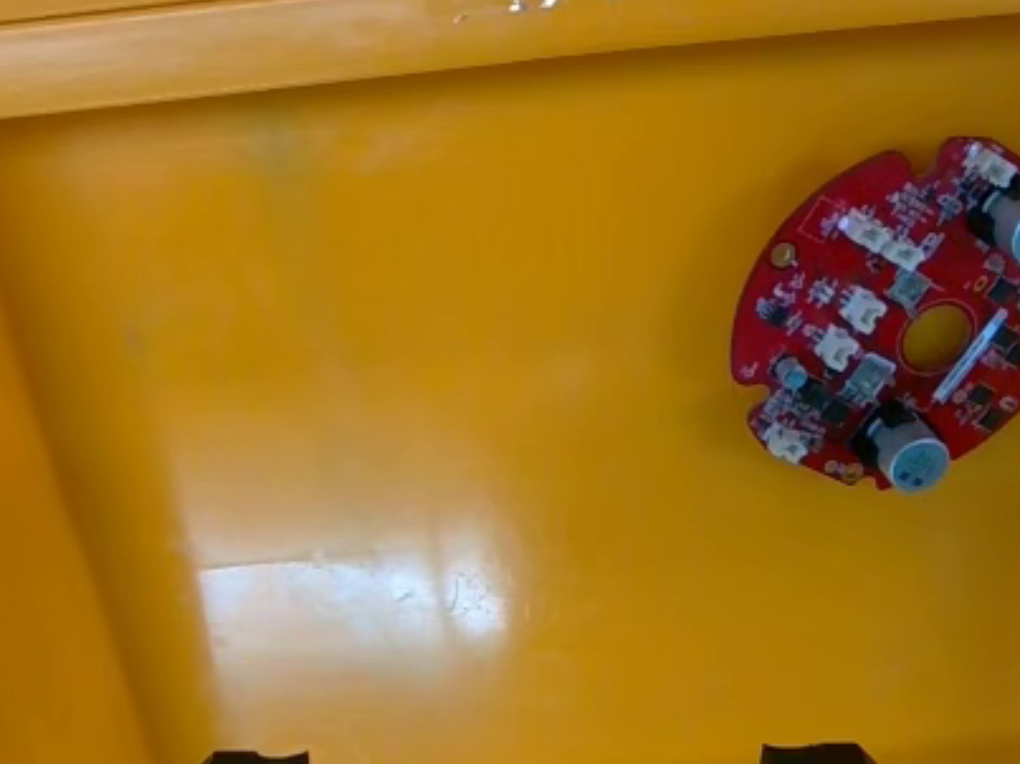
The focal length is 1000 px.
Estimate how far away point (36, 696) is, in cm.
25.0
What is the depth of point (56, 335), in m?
0.253
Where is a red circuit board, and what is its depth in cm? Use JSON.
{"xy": [811, 279], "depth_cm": 23.2}
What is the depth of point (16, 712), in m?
0.241
